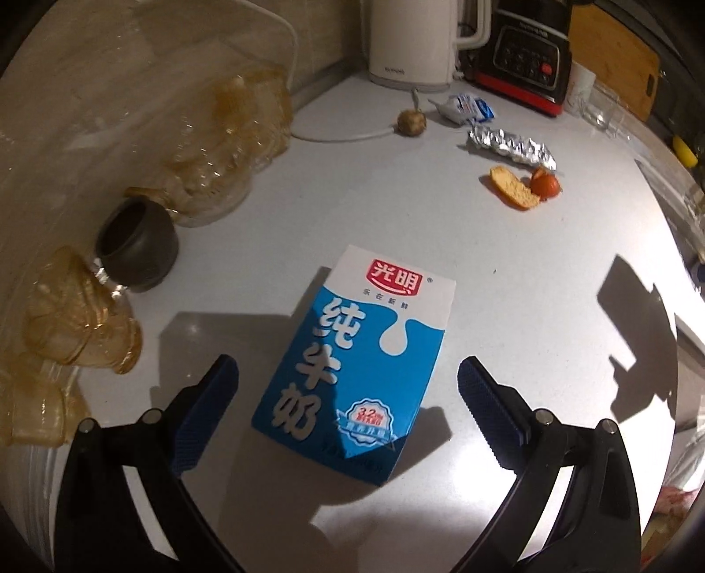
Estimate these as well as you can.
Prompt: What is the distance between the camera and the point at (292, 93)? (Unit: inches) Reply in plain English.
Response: In this image, the depth of the point at (292, 93) is roughly 12.4 inches.

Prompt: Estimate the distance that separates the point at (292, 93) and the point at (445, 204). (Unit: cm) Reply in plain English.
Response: Between the point at (292, 93) and the point at (445, 204), the distance is 28.4 centimetres.

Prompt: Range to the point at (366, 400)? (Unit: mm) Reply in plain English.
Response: The distance between the lens and the point at (366, 400) is 107 millimetres.

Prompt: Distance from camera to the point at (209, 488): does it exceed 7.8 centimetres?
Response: yes

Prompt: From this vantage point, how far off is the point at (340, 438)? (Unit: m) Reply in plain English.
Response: From the viewpoint of this photo, the point at (340, 438) is 0.100 metres away.

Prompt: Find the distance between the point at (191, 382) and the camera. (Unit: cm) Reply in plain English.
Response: The point at (191, 382) lies at roughly 15.4 centimetres from the camera.

